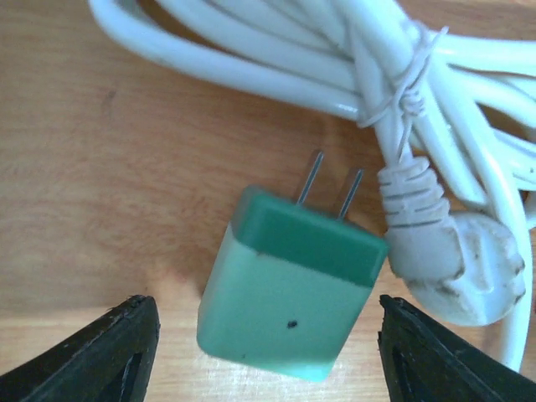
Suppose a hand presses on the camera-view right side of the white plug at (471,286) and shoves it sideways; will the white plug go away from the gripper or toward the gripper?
toward the gripper
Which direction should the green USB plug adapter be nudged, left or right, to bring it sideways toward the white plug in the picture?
right
